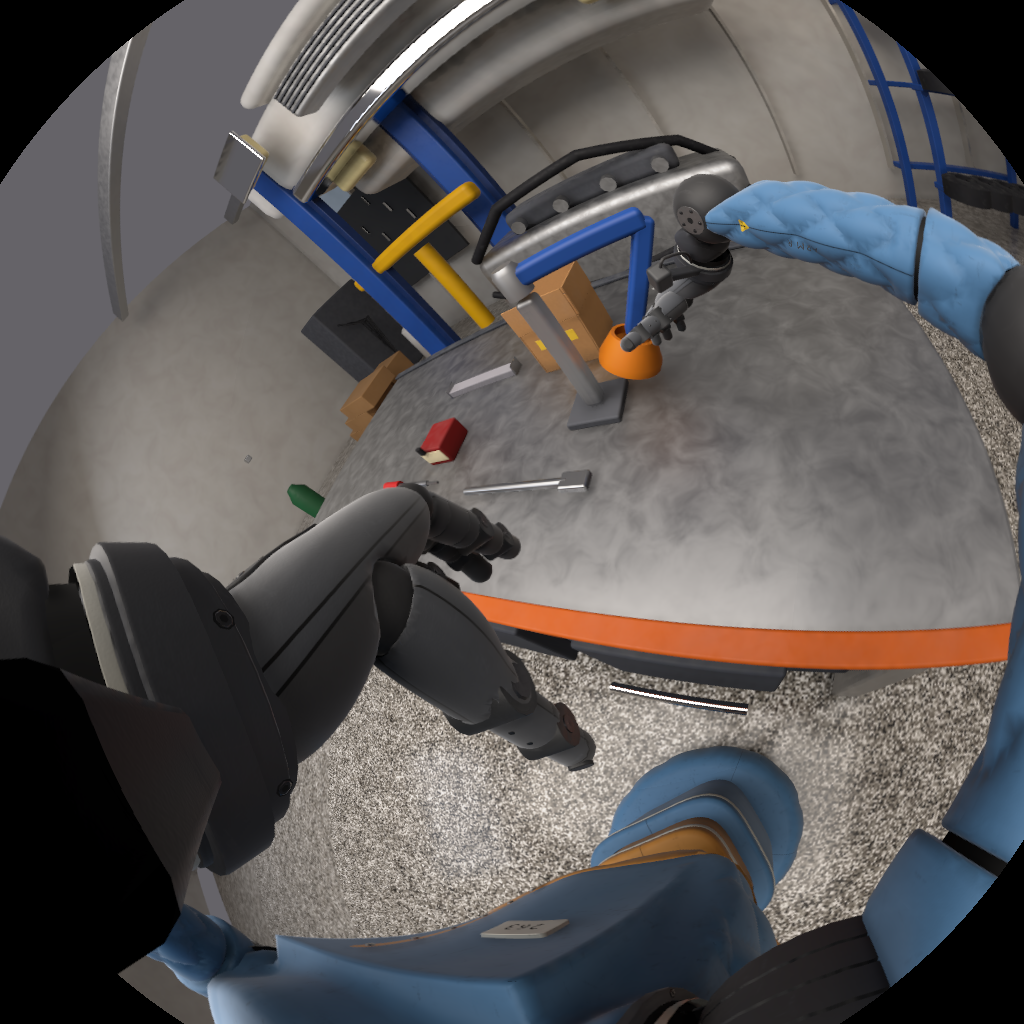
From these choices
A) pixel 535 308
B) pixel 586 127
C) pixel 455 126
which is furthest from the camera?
pixel 586 127

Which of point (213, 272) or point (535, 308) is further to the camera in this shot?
point (213, 272)

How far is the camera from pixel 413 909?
93.6 centimetres

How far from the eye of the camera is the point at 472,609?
95 millimetres

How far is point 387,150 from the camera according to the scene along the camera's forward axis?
174.5cm

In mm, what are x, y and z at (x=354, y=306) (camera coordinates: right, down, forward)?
(-2086, -2722, 4019)

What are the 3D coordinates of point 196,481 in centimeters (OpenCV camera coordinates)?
(-387.0, -37.4, 331.5)

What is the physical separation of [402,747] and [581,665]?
3.471ft

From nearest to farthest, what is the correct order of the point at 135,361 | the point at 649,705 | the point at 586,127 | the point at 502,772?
the point at 649,705, the point at 502,772, the point at 586,127, the point at 135,361

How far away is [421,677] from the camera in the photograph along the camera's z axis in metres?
0.083

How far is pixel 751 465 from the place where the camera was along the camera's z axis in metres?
0.420

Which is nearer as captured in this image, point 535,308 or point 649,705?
point 535,308

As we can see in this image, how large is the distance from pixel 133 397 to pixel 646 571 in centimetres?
538.9

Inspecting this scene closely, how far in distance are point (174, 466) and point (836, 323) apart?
5375 mm

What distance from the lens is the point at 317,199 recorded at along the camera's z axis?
1.929 metres

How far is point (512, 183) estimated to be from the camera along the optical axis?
9.179ft

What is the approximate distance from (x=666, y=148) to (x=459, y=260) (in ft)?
11.552

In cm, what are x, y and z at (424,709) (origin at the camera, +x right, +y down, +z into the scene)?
(-43.4, 98.0, 160.4)

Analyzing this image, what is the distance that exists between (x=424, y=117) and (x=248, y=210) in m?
4.357

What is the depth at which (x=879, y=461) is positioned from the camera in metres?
0.293

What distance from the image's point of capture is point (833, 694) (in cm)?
68.4

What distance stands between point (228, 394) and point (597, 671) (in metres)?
5.089

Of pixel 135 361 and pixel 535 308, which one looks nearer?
pixel 535 308
